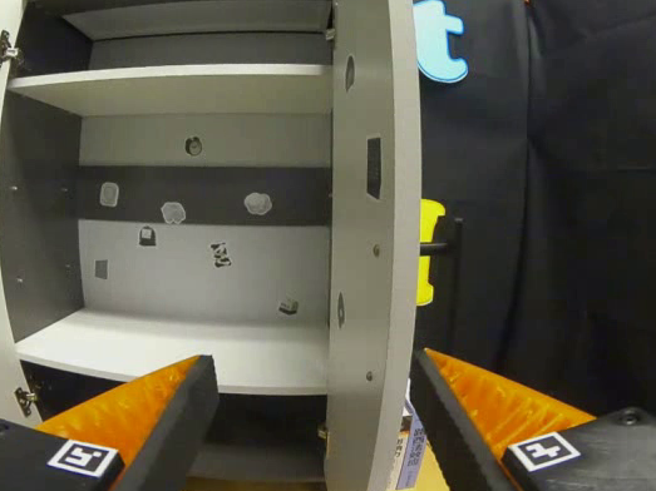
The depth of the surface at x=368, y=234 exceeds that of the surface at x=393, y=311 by 5.5 cm.
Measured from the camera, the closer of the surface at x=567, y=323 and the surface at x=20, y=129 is the surface at x=20, y=129.
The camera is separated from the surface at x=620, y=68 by 65.2 cm.
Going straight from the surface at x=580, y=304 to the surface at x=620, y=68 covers 63.1 cm.
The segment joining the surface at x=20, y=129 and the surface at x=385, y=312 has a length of 54.3 cm.
